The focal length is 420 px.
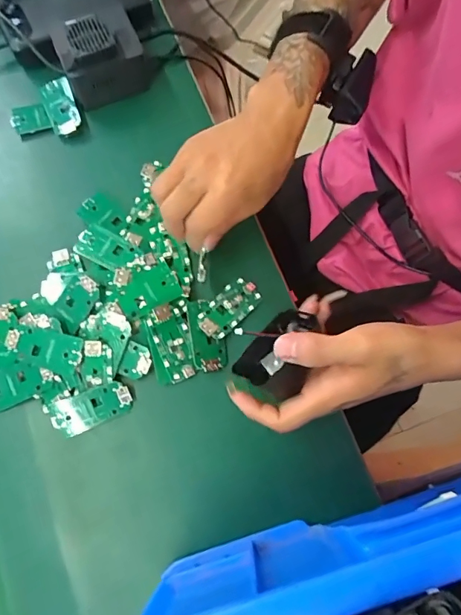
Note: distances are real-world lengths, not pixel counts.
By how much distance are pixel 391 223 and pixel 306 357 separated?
0.25 m

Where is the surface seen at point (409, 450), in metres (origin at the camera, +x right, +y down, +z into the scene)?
(0.338, 0.270, 0.791)

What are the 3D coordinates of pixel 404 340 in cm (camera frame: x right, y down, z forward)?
(11.4, 2.2, 27.4)

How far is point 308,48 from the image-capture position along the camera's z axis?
0.34 m

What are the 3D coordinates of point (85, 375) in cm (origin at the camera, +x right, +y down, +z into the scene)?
(-12.1, 5.7, 34.8)

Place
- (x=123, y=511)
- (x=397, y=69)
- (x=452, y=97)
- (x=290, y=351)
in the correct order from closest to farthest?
(x=290, y=351)
(x=452, y=97)
(x=123, y=511)
(x=397, y=69)

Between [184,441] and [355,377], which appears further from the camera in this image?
[184,441]

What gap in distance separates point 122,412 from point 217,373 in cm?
8.6

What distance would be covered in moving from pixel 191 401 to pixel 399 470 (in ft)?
1.91

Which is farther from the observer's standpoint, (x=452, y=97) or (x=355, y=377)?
(x=452, y=97)

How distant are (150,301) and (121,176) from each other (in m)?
0.18

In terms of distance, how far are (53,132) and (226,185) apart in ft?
0.73

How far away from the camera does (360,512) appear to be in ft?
1.10

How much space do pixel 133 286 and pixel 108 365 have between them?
0.07 m

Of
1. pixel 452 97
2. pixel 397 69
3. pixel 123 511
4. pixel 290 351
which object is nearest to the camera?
pixel 290 351

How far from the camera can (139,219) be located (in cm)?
40.0

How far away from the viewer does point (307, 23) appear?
0.35 meters

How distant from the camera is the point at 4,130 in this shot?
16.86 inches

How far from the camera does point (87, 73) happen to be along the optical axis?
0.40 meters

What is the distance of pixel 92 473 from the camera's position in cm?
35.4

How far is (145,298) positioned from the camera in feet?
1.19

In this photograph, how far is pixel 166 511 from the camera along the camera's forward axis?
34.6 cm

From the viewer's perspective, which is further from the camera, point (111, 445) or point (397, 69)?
point (397, 69)
